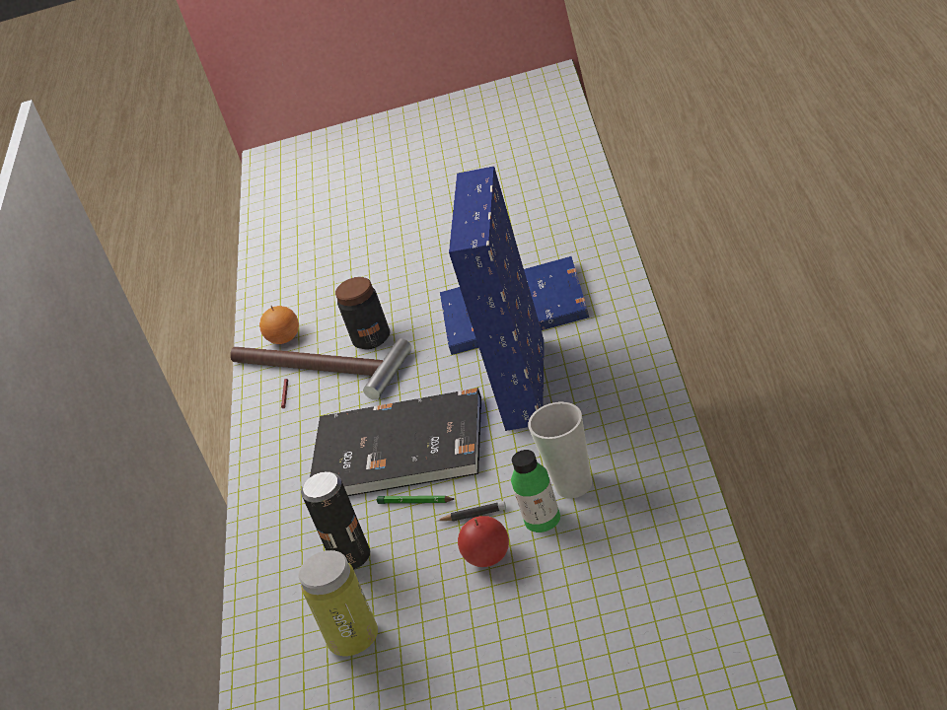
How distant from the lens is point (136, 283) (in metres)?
4.535

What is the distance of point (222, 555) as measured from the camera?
3.389 meters

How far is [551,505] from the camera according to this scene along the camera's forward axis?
6.401 feet

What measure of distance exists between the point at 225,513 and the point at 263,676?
1.646 meters

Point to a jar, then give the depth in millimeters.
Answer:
[362,313], 2324 millimeters

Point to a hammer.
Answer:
(332, 363)

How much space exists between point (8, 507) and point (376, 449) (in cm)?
57.5

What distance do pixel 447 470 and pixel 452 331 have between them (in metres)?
0.307

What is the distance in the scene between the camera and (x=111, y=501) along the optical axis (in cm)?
275.3

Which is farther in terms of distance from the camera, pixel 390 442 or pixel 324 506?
pixel 390 442

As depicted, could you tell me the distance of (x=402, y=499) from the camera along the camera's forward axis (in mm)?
2069

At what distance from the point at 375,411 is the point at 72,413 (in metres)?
0.714

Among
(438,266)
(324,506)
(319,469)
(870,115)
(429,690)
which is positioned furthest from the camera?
(870,115)

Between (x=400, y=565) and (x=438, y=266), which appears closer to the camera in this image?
(x=400, y=565)

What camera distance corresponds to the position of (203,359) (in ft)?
13.575

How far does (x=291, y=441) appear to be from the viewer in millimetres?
2242

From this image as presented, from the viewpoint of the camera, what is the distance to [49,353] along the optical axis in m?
2.637

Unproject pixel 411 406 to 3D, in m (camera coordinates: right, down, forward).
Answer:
(-0.088, 0.074, 2.203)

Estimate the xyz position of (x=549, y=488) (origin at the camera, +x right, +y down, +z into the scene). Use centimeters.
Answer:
(9.6, 16.7, 194.1)
